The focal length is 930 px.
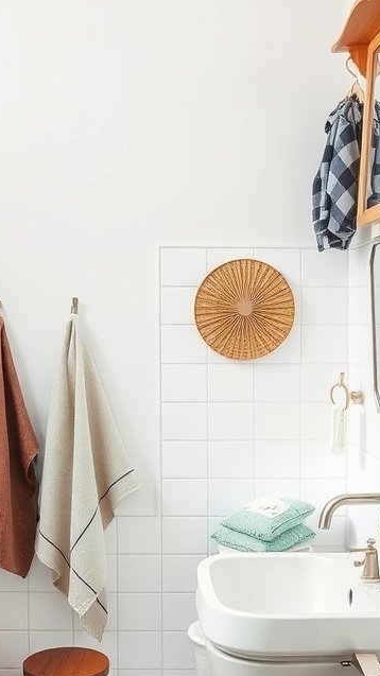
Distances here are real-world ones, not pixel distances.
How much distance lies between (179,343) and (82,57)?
3.11ft

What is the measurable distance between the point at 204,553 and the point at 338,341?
79cm

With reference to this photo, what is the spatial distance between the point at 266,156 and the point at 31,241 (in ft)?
2.58

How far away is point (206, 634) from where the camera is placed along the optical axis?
2098mm

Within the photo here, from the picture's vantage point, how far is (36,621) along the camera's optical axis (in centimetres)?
293

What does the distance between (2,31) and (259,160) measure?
90 centimetres

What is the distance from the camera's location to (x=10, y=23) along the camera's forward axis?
287 centimetres

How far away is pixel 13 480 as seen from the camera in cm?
286

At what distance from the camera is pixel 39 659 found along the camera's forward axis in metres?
2.71

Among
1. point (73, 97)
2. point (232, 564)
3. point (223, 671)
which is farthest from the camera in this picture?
point (73, 97)

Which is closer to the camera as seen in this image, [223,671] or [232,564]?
[223,671]

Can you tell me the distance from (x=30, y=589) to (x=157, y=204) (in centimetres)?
128

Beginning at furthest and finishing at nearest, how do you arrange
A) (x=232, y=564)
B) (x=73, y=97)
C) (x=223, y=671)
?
1. (x=73, y=97)
2. (x=232, y=564)
3. (x=223, y=671)

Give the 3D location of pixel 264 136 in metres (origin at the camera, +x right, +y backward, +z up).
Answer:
(0.23, -2.91, 0.63)

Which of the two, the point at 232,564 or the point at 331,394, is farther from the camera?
the point at 331,394

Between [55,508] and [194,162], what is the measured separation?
1.16 meters

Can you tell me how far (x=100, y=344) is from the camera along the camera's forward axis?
9.54 ft

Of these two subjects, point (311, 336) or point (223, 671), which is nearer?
point (223, 671)

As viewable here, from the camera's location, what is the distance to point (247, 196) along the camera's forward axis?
9.57 ft

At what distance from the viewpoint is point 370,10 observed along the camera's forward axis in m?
2.22

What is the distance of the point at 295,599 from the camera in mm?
2438

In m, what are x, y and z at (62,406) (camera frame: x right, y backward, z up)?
(-0.39, -2.84, -0.21)

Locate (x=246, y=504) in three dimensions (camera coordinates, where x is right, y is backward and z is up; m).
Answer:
(0.18, -2.93, -0.52)
